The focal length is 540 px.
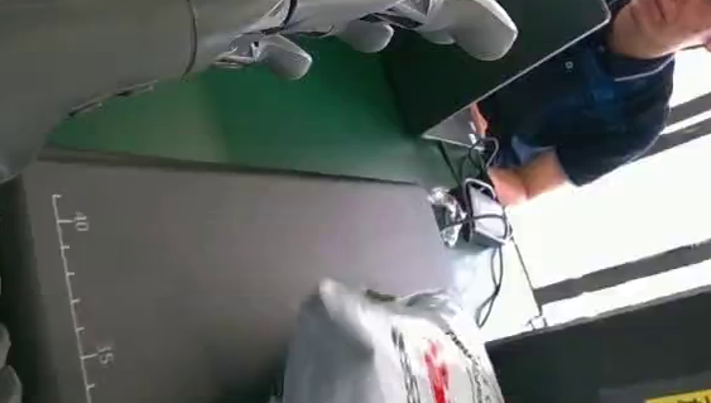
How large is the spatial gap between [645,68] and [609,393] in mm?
613

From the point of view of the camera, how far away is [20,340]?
0.583 ft

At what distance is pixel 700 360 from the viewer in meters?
0.32

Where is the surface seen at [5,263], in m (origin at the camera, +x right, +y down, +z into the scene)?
(-0.114, 0.020, 0.181)

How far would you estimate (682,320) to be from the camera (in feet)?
1.08

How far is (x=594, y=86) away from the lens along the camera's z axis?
821mm

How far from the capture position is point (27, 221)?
0.612 feet

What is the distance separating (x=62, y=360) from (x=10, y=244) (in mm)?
42

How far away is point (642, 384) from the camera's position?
0.34m

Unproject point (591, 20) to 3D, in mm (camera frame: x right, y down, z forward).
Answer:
(191, -146, 420)

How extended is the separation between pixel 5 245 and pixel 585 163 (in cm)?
87.3

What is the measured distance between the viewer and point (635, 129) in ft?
2.75

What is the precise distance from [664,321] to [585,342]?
0.05 meters

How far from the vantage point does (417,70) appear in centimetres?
55.2

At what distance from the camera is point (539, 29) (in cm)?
45.0

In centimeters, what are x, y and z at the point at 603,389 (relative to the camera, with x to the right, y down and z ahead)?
(16.1, 12.2, 34.9)

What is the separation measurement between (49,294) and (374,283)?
0.21 meters
